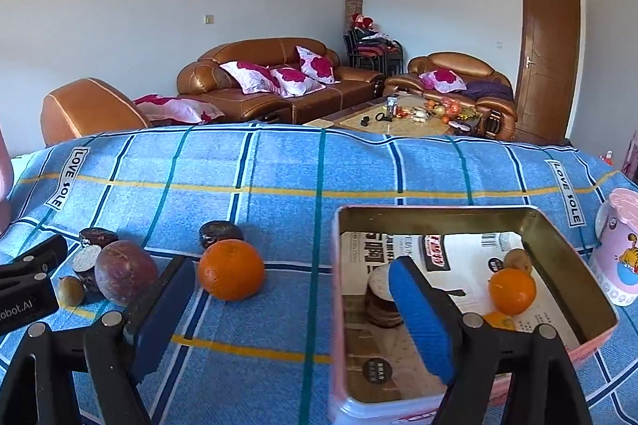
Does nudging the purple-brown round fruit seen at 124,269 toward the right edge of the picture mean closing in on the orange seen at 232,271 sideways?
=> Yes.
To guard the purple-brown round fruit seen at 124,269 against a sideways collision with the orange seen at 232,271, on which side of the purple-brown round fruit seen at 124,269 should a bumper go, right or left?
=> Right.
